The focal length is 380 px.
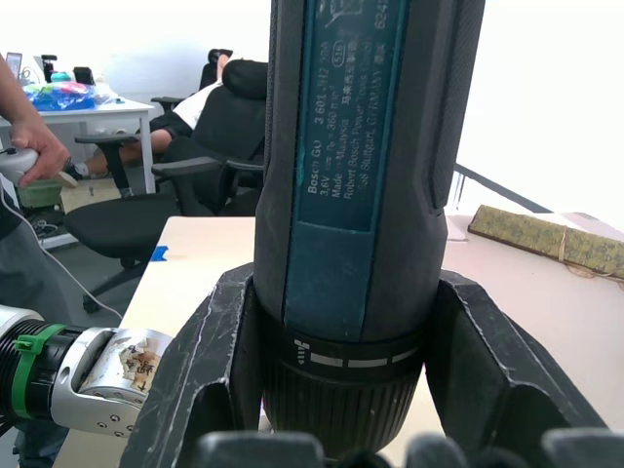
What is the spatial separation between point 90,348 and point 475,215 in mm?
587

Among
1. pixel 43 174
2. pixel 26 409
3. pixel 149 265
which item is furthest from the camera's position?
pixel 43 174

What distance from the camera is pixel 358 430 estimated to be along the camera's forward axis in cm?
7.7

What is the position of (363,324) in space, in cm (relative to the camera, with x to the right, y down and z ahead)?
(0.9, 1.6, 6.7)

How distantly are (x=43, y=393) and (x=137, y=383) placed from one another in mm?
53

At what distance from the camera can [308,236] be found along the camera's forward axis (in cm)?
6.4

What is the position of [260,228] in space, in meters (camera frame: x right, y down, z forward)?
(-0.009, -0.001, 0.070)

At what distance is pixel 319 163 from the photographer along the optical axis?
0.06 metres

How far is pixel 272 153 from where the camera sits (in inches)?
2.55

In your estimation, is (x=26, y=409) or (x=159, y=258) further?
(x=159, y=258)

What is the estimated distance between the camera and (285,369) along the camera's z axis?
7.4 centimetres

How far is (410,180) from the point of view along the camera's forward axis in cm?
6.0

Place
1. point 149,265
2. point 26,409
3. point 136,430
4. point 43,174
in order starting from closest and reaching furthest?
point 136,430
point 26,409
point 149,265
point 43,174

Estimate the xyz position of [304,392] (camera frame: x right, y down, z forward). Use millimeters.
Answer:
(-2, 31, 74)

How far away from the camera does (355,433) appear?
7.8 cm

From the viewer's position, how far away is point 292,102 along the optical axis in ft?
0.20

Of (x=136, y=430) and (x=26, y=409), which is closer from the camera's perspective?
(x=136, y=430)

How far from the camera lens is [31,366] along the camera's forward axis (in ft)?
0.70

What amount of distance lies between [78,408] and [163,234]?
14.63 inches

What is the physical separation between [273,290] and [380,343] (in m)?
0.02

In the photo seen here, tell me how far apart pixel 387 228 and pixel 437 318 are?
0.03m

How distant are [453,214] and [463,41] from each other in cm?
69.0

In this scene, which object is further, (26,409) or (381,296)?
(26,409)
